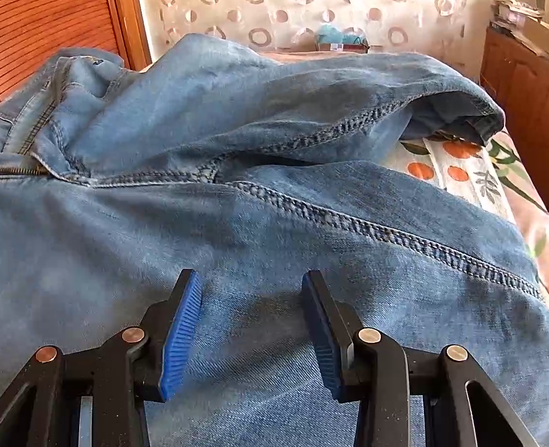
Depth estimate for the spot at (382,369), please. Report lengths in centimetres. 6.9 centimetres from the camera.
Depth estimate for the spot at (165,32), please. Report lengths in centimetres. 184.6 centimetres from the camera.
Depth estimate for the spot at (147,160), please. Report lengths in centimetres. 20.9 centimetres from the camera.
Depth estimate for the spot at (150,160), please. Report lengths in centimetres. 20.9 centimetres from the camera.
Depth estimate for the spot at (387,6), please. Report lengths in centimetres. 144.5 centimetres from the camera.
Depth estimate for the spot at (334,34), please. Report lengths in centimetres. 162.9 centimetres from the camera.
